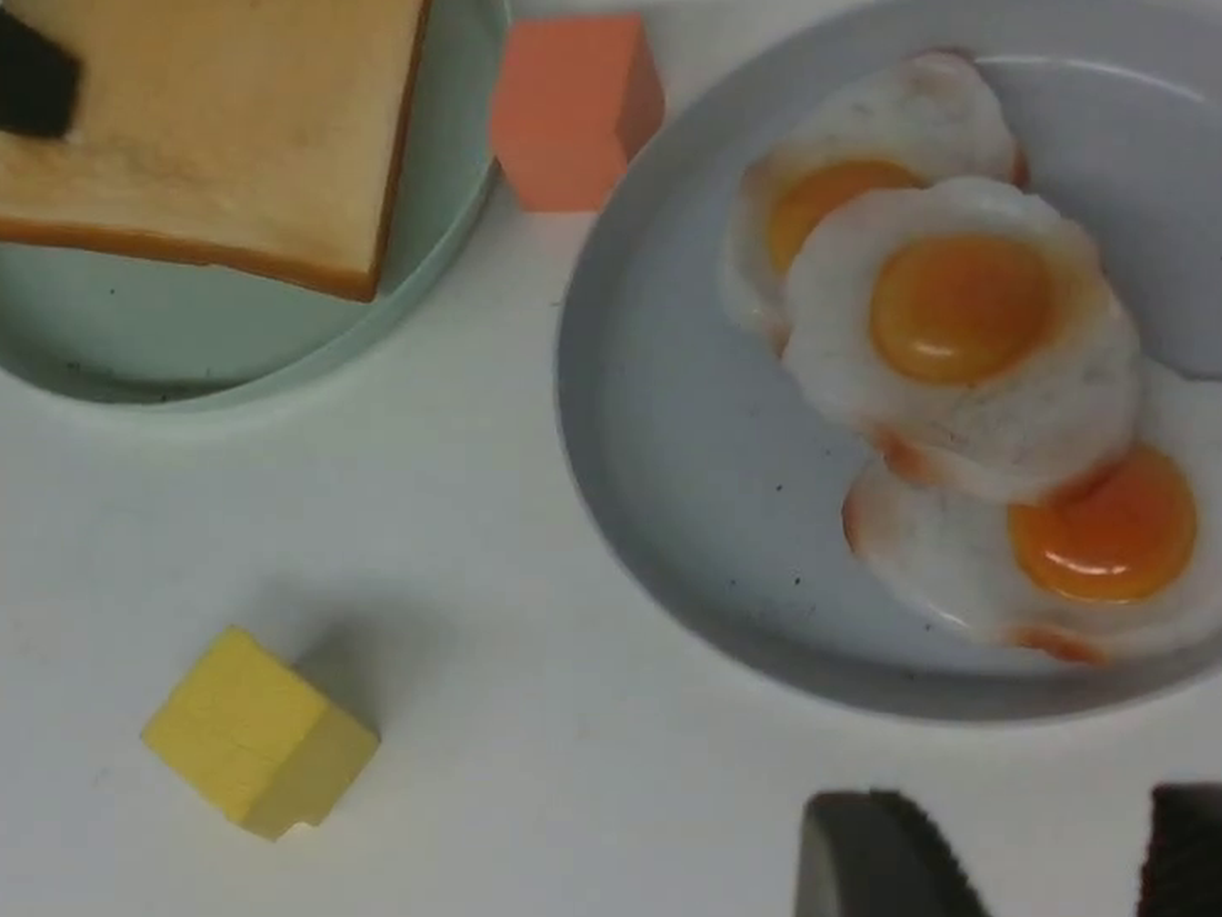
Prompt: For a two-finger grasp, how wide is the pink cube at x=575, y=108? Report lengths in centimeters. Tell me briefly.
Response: About 4.7 cm.

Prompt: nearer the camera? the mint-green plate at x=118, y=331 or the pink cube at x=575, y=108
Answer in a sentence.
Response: The pink cube sits closer.

